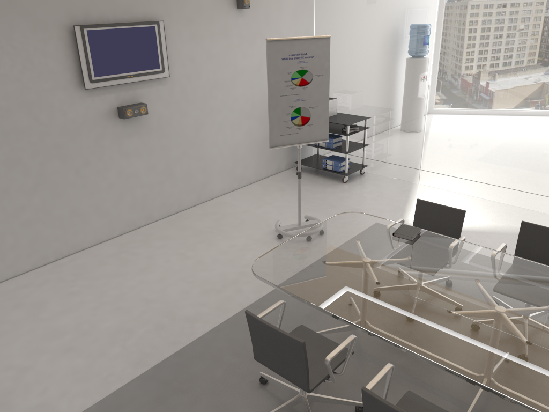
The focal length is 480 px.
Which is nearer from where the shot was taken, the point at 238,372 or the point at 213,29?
the point at 238,372

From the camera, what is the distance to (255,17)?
614 cm

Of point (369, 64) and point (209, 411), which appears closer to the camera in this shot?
point (209, 411)

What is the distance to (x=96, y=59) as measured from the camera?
4.66 metres

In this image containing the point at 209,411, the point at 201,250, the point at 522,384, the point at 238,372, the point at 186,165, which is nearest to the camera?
the point at 522,384

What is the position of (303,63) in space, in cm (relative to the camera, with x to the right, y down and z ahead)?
(28, -139, 463)

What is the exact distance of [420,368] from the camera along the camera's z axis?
334 centimetres

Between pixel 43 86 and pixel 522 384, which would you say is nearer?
pixel 522 384

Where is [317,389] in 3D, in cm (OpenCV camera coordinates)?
(29, 123, 319)

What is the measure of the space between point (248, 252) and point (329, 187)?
6.93 ft

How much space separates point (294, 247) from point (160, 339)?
1.29 m

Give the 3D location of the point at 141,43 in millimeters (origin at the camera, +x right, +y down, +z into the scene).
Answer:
(-1394, -1697, 4975)

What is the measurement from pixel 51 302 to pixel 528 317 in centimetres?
375

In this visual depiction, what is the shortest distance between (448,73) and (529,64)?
924 mm

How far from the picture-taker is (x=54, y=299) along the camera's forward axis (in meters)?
4.27

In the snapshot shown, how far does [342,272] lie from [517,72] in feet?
12.3

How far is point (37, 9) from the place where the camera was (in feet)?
13.8

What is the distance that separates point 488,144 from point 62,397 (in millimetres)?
5278

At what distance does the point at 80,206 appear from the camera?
16.3ft

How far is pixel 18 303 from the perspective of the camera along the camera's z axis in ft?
13.8

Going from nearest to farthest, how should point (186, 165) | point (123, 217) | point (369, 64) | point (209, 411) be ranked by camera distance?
point (209, 411), point (123, 217), point (186, 165), point (369, 64)

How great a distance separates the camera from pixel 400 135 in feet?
21.8

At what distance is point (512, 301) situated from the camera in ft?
9.29
